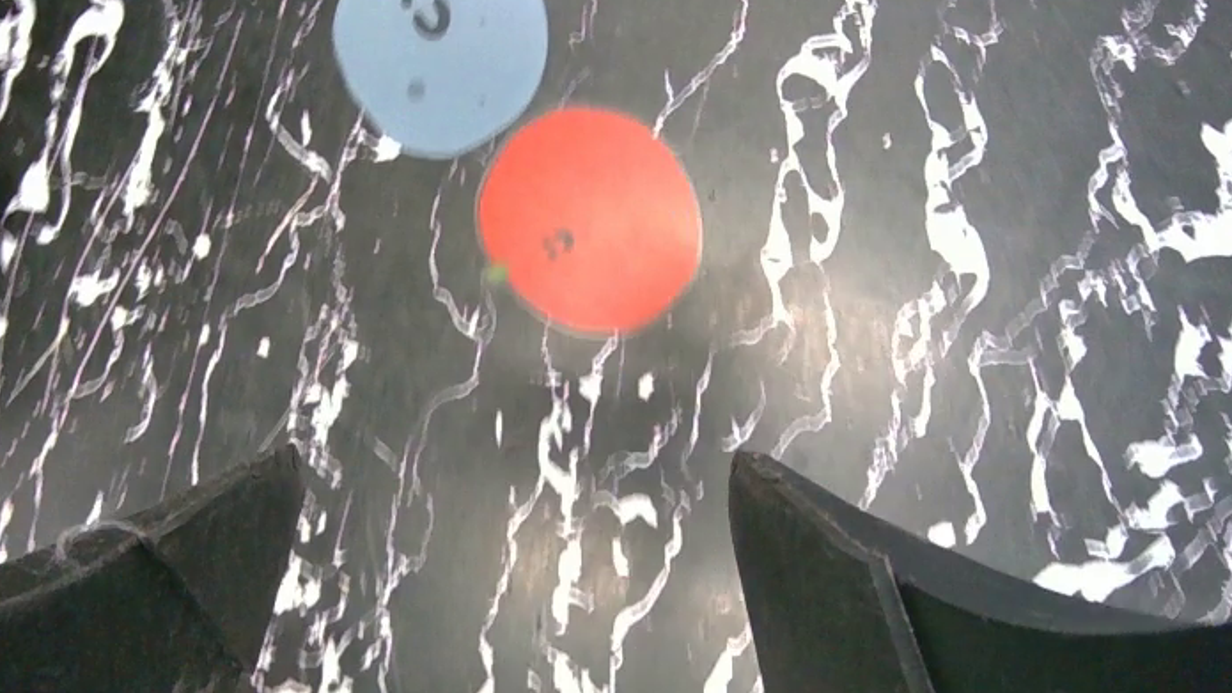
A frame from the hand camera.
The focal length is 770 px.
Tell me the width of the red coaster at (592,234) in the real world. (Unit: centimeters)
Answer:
Something like 8.6 cm.
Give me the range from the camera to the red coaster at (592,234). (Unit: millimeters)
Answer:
290 mm or so.
